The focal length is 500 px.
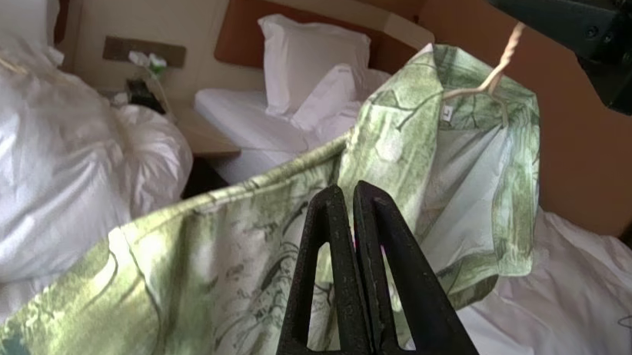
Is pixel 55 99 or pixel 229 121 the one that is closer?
pixel 55 99

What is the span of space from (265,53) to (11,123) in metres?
1.447

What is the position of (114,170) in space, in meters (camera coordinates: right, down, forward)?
(-0.435, -0.013, 1.058)

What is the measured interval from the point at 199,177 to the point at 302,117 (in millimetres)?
523

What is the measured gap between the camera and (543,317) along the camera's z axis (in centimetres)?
137.0

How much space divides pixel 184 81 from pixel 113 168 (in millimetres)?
1186

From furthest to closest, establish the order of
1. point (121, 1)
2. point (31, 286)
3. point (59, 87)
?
point (121, 1), point (59, 87), point (31, 286)

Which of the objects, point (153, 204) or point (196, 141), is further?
point (196, 141)

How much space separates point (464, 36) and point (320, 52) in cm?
89.4

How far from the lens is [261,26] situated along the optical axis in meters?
2.192

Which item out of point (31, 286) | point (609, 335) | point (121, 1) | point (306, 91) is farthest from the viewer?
point (306, 91)

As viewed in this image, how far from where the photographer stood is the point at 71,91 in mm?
1104

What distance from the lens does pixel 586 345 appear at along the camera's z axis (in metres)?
1.322

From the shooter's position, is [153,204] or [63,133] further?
[153,204]

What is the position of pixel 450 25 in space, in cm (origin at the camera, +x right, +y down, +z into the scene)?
(72.9, -81.9, 279.5)

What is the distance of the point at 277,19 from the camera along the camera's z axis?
221.5cm

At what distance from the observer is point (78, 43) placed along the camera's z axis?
1.797 metres

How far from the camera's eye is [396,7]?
282.8 cm

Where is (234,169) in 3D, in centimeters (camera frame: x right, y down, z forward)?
(-33.9, -3.0, 203.9)

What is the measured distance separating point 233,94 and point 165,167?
1.068 meters

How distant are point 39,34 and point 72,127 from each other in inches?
25.03

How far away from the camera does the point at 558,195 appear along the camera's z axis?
96.94 inches

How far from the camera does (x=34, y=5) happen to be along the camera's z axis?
4.675 feet
